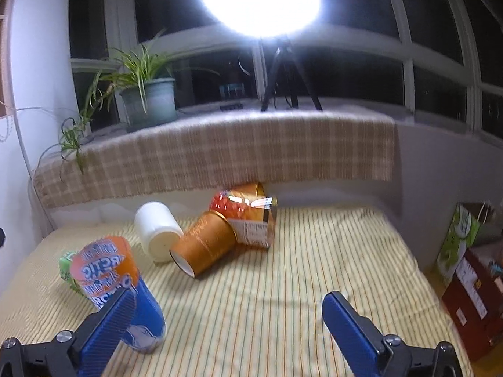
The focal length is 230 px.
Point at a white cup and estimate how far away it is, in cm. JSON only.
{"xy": [160, 231], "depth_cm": 33.1}
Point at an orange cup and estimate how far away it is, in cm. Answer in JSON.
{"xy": [206, 247], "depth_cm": 31.4}
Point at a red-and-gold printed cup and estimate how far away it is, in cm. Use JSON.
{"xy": [247, 211], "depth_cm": 33.2}
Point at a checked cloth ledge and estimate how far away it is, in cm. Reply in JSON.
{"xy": [225, 156], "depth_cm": 41.9}
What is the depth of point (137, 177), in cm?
46.1
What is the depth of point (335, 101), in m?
0.959
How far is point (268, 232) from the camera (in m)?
0.331
